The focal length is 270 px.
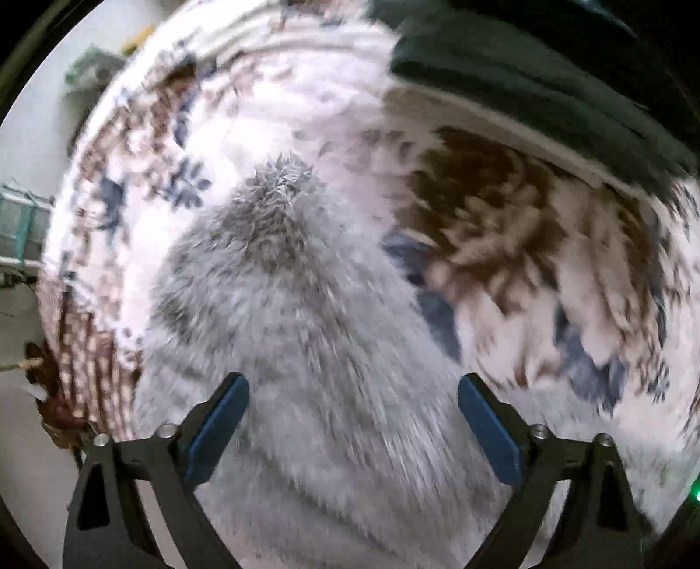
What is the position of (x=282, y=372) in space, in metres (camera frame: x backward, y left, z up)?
(-0.178, 0.047, -0.053)

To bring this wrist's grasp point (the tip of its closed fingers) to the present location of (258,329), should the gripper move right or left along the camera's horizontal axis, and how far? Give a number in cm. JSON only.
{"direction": "left", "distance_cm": 6.5}

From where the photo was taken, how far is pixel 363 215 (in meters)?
0.181

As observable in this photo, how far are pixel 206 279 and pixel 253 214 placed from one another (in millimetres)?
64

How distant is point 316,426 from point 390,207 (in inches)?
6.42

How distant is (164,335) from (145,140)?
0.250 meters

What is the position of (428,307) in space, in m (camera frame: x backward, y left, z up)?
(-0.175, -0.053, -0.007)

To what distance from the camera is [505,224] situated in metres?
0.171

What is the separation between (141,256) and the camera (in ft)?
0.672

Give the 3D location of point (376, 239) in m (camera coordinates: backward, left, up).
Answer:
(-0.180, -0.018, 0.039)

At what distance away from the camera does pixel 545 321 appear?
0.165 meters

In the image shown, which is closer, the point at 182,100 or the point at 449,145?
the point at 449,145

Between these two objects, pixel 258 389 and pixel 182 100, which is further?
pixel 182 100

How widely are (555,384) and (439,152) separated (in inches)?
8.12

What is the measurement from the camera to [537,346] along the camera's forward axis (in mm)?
165

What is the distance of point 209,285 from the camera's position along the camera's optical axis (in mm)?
191

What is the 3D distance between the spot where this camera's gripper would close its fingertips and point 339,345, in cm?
4.7

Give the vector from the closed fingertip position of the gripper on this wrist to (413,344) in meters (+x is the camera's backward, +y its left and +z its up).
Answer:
(-0.044, -0.043, 0.003)

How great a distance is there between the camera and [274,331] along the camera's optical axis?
182 millimetres

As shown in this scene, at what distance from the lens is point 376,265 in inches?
7.05

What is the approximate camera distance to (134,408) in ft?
0.644

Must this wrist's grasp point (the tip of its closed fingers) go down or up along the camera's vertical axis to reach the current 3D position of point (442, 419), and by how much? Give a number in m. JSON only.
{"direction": "down", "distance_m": 0.053}

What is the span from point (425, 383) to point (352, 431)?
6.1cm

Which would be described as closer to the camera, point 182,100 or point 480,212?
point 480,212

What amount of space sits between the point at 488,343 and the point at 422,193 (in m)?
0.117
